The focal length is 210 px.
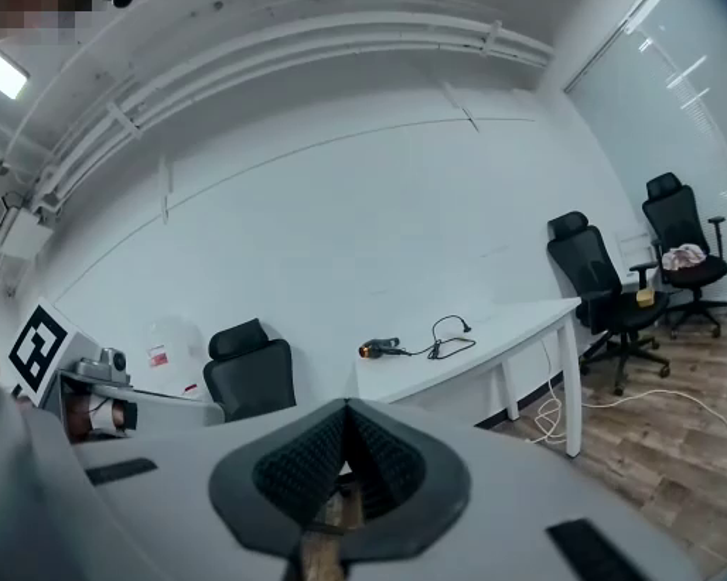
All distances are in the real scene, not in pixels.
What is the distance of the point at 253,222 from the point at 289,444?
1.410 meters

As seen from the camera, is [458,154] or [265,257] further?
[458,154]

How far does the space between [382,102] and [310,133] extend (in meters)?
0.663

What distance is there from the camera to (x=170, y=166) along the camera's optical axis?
125.0cm

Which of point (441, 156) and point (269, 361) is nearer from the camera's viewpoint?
point (269, 361)

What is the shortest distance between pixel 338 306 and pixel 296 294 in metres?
0.253

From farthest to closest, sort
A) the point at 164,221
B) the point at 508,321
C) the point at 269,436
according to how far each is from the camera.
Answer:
1. the point at 164,221
2. the point at 508,321
3. the point at 269,436

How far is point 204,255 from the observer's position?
1.171 metres

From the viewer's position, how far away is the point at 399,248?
4.093 feet

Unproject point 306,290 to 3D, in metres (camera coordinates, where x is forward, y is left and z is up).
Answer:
(1.185, 0.326, 0.001)

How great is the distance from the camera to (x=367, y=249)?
123.4cm

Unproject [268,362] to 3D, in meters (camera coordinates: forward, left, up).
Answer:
(1.015, 0.497, -0.376)

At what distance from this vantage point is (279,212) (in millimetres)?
1231

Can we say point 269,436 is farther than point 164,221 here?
No

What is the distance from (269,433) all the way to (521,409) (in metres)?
1.729

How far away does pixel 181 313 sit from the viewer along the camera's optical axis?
1117 millimetres

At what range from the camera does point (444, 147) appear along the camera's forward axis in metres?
1.371

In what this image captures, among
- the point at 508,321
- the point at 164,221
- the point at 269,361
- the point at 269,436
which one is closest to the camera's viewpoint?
the point at 269,436

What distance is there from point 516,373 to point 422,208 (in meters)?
1.264

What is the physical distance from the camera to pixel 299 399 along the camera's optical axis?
3.636 ft

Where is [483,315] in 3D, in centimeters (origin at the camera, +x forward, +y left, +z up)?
(104.4, -63.1, -13.1)

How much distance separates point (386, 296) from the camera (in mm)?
1207

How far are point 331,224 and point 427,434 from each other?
127.2 centimetres
